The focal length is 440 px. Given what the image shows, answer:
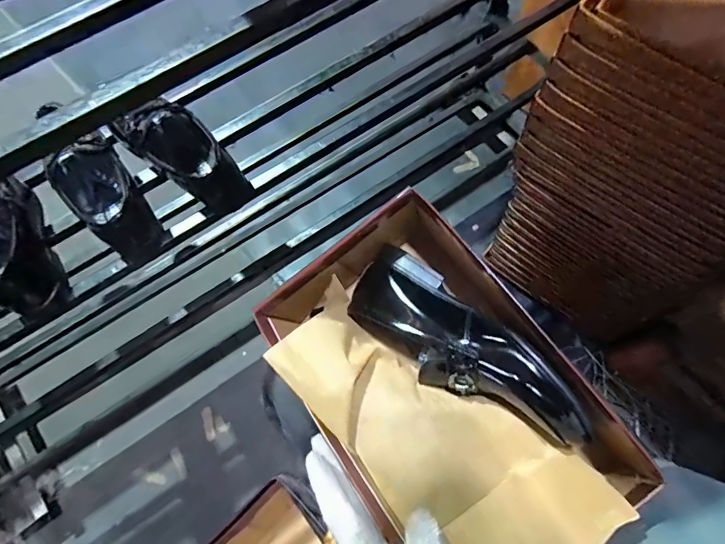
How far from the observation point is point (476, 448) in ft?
1.300

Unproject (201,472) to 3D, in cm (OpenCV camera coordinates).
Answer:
(-39.0, 49.0, 110.8)

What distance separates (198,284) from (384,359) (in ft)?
3.368

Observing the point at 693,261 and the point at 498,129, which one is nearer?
the point at 693,261

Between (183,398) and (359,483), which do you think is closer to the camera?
(359,483)

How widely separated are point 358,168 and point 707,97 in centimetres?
82.2

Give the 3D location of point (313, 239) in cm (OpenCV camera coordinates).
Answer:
(-9.9, -6.6, 91.5)

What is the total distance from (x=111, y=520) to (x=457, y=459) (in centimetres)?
103.9

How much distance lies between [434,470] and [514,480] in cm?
7.4

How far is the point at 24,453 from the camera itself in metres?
1.074

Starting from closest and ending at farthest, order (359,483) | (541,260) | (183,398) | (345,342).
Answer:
(359,483)
(345,342)
(541,260)
(183,398)

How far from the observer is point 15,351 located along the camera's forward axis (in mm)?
842

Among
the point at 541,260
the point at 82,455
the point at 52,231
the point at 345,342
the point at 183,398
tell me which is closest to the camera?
the point at 345,342

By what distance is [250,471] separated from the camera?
110.3cm

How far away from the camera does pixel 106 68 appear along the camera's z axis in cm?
154.9

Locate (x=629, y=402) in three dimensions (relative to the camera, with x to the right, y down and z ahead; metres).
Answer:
(0.681, 0.331, 1.073)

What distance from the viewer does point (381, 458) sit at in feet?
1.269

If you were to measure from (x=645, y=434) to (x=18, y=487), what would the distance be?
1.444 metres

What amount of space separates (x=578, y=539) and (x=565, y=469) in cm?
6.2

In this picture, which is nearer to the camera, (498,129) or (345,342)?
(345,342)

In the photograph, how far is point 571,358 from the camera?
1.151 meters

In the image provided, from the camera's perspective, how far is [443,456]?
386mm

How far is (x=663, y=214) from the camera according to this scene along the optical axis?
23.71 inches
